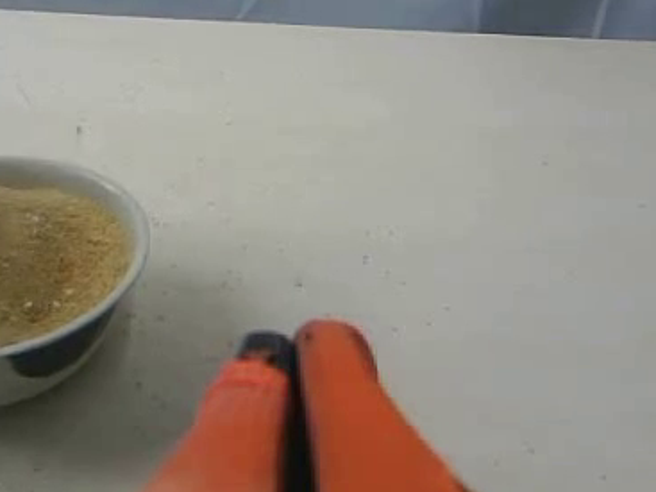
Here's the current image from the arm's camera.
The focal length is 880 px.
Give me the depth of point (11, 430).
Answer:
The camera is 337 millimetres from point (11, 430).
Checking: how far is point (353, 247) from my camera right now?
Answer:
Looks like 451 millimetres.
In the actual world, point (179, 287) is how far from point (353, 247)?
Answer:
The distance is about 93 millimetres.
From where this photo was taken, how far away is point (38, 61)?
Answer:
571 millimetres from the camera.
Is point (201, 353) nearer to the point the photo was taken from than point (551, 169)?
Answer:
Yes.
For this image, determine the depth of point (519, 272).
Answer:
452 millimetres or so.
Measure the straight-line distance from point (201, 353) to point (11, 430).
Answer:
It's about 81 millimetres.
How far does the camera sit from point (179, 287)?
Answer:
The camera is 409 millimetres from point (179, 287).
